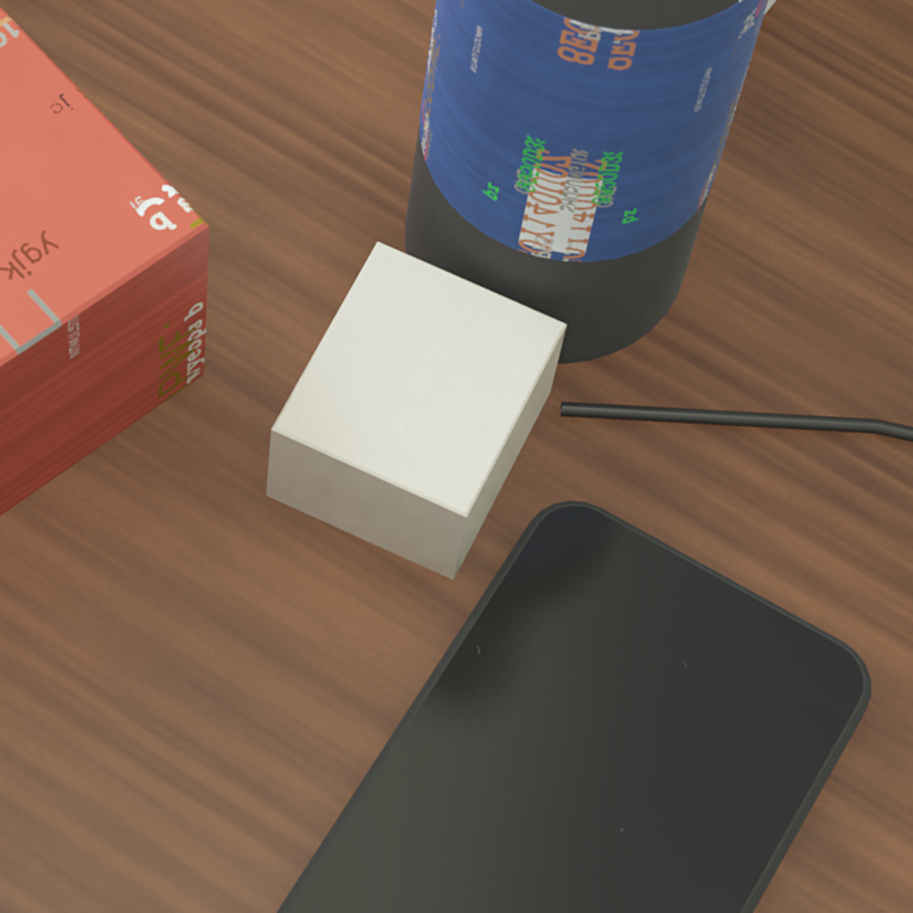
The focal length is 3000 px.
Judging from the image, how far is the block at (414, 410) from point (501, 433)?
Around 17 millimeters, point to point.
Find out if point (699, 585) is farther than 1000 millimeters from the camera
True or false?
False.
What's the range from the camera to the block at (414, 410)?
577 millimeters, roughly.
